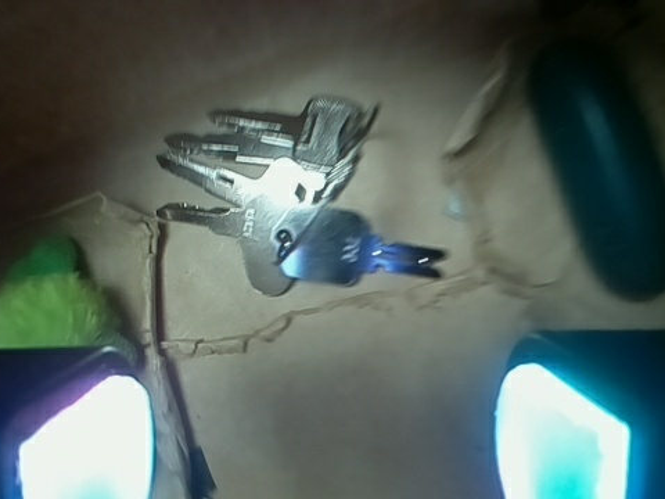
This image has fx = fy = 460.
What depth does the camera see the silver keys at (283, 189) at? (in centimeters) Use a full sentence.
The silver keys at (283, 189) lies at roughly 14.8 cm from the camera.
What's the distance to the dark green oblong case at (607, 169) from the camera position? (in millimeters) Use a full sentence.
Looking through the camera, the dark green oblong case at (607, 169) is about 115 mm away.
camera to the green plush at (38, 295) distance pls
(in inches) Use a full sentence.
From the lens, the green plush at (38, 295) is about 4.9 in away.
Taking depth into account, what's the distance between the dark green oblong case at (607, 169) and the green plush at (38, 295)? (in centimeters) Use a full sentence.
The dark green oblong case at (607, 169) and the green plush at (38, 295) are 15.6 cm apart.
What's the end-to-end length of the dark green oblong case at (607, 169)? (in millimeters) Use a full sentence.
Measured along its longest side, the dark green oblong case at (607, 169) is about 74 mm.
